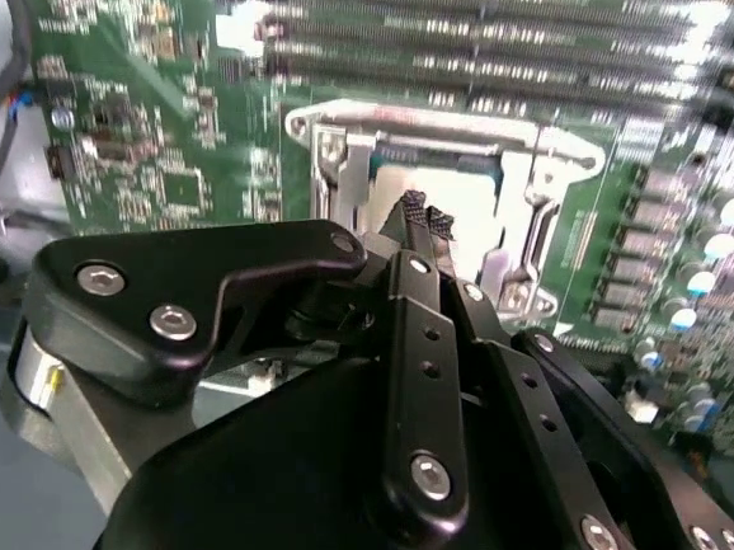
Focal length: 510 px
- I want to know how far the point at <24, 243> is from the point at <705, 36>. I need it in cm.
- 27.6 centimeters.
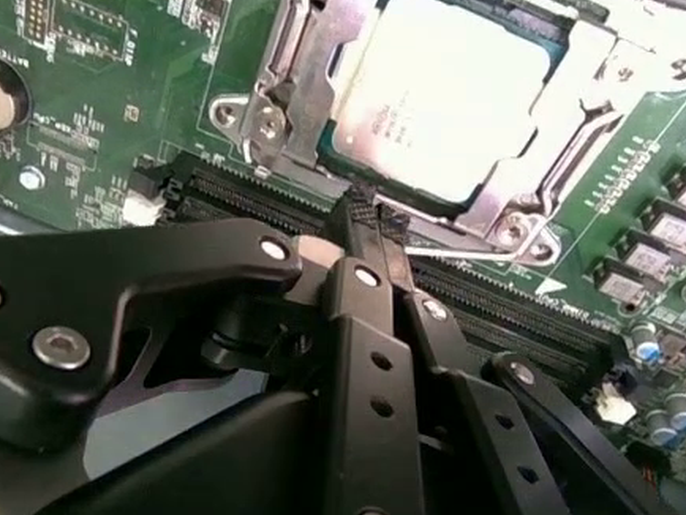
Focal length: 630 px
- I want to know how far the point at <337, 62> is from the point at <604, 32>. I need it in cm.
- 5.8 centimeters.
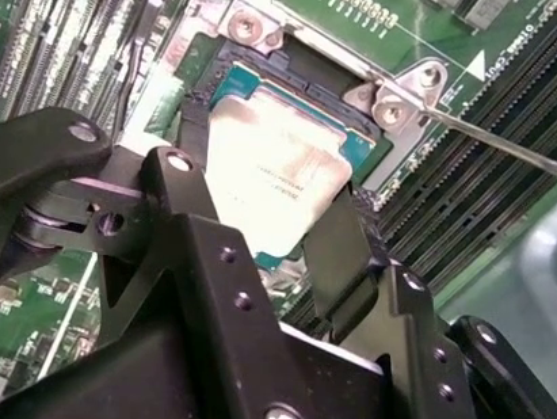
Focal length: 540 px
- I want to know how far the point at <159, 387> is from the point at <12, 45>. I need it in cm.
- 11.0 centimeters.
